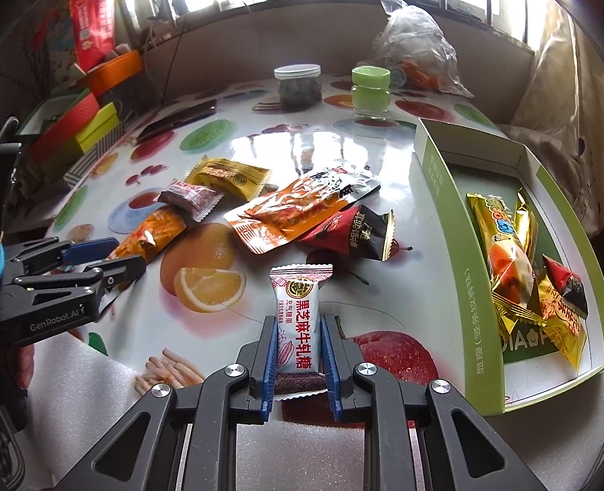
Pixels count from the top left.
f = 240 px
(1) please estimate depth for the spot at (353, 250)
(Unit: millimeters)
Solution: 130 mm
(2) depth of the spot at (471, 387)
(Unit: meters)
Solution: 0.086 m
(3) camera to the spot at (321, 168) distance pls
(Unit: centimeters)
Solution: 20.8 cm
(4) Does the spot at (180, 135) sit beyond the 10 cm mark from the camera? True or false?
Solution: true
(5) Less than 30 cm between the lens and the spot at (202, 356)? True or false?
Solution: true
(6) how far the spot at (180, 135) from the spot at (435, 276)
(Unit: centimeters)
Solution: 38.0 cm
